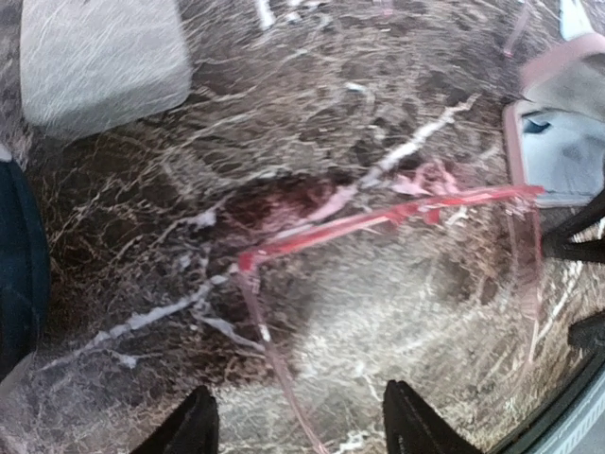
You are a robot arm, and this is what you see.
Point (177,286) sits 5.0 inches from the camera.
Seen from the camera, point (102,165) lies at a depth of 4.7 inches.
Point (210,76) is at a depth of 5.2 inches.
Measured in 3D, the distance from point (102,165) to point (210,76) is 2.4 inches.
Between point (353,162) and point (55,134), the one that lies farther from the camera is point (353,162).
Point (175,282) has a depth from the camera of 5.0 inches.
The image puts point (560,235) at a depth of 6.0 inches.
